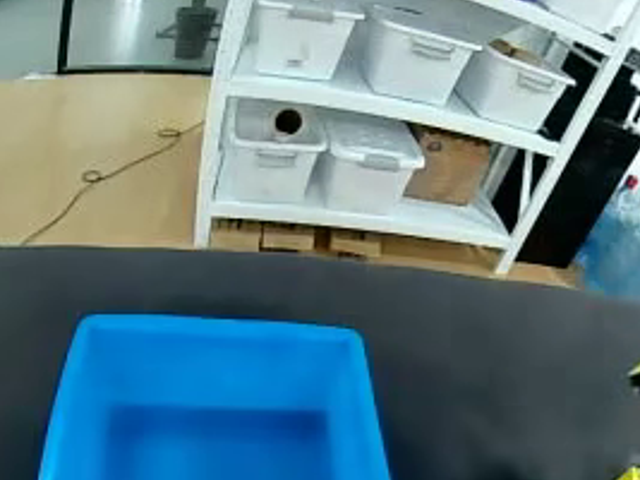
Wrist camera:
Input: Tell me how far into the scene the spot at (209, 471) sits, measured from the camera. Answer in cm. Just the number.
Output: 27.6
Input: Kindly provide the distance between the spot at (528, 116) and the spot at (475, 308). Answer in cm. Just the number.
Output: 125.3
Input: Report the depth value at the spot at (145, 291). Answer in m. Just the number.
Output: 0.389
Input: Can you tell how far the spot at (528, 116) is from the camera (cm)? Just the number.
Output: 149.8
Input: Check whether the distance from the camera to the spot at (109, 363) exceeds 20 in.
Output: No.
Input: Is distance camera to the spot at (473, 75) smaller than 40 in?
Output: No.
